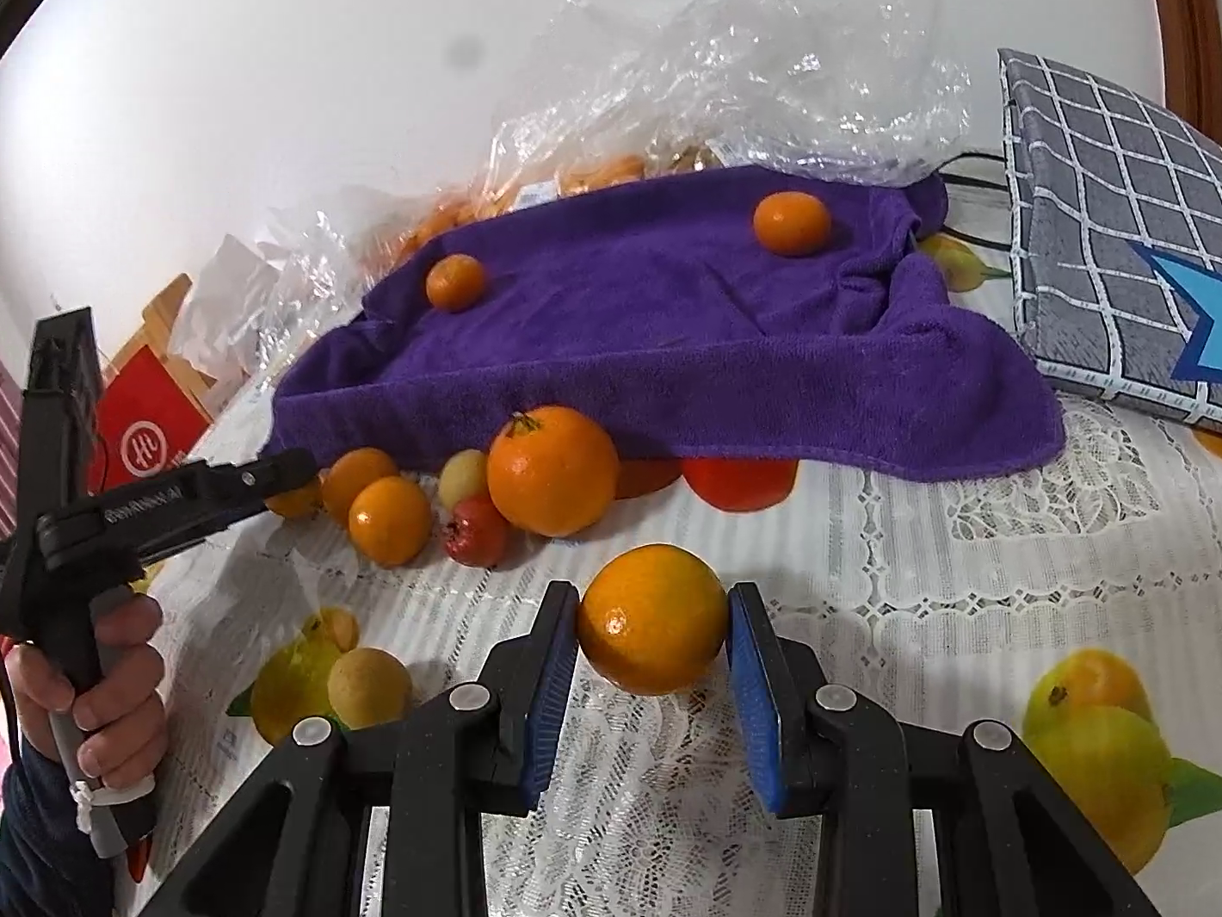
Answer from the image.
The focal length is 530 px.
**Any idea how wide the bigger mandarin seen at (653, 616) is? In centimetres, please.**
3.1

**Estimate depth: the purple towel seen at (639, 305). In centimetres, please.**
25.8

**Next, the distance between the bigger mandarin seen at (653, 616) and the yellowish fruit seen at (367, 686). In centimetres, please.**
9.3

